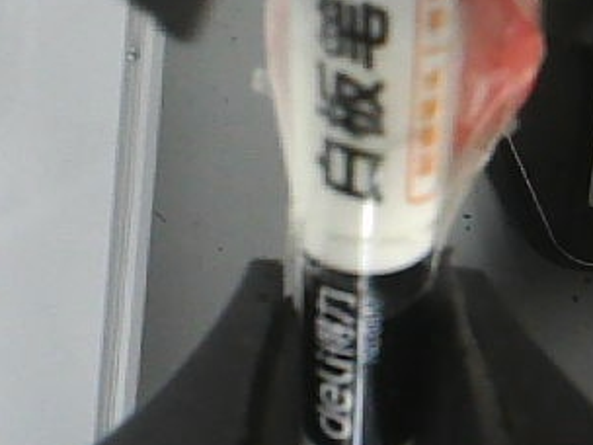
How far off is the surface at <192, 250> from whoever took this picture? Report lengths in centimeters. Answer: 105.1 centimeters.
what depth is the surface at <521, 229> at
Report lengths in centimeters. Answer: 98.4 centimeters.
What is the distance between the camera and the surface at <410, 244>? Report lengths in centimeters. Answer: 10.1 centimeters.
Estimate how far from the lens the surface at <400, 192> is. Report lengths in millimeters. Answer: 95 millimeters.
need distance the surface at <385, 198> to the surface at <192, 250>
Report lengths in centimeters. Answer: 96.3 centimeters.
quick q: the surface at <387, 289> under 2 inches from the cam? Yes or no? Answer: No.
